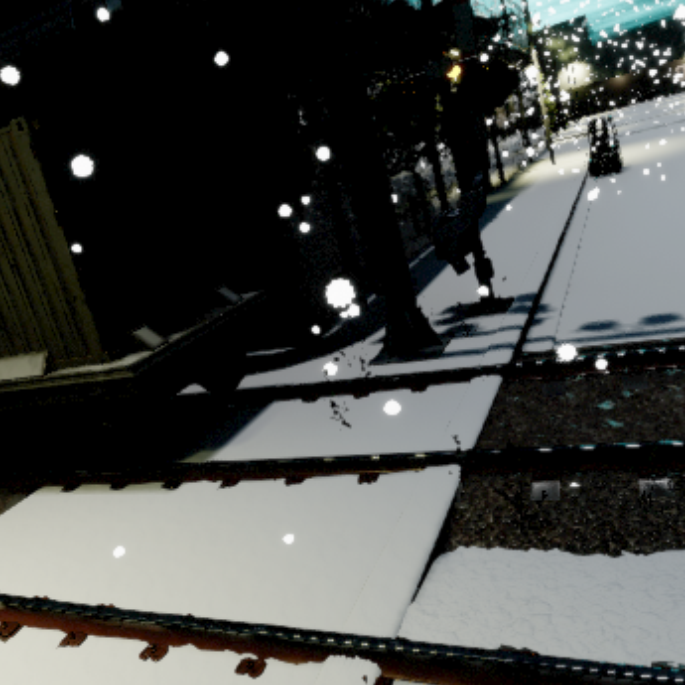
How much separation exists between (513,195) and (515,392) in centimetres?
1938

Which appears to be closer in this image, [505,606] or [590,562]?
[505,606]

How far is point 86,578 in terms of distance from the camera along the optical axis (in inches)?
220

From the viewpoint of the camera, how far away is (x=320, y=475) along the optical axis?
6347 millimetres

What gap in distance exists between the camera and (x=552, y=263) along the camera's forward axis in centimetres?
1309

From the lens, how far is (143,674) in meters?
4.27

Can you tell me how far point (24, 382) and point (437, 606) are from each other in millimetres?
5355

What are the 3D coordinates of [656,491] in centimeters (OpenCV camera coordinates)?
(238, 113, 496)

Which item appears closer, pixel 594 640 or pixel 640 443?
pixel 594 640

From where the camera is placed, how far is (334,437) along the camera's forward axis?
7162 millimetres

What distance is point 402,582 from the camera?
14.6ft

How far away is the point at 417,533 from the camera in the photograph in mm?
4943

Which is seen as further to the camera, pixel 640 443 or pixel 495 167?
pixel 495 167

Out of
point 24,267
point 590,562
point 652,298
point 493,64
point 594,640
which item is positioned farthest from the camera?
point 652,298

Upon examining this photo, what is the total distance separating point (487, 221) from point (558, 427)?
582 inches

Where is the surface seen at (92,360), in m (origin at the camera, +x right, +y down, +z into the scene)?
(-2.79, 0.19, 7.00)

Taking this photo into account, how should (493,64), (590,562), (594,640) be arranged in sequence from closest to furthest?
(594,640) → (590,562) → (493,64)

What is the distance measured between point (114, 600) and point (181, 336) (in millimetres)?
3019

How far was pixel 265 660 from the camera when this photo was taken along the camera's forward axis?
4.13 m

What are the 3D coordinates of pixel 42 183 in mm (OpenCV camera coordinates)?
(-3066, -1625, 6337)

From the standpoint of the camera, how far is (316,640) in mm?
3966

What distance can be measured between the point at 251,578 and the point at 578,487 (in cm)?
271

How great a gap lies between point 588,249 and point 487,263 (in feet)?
16.2
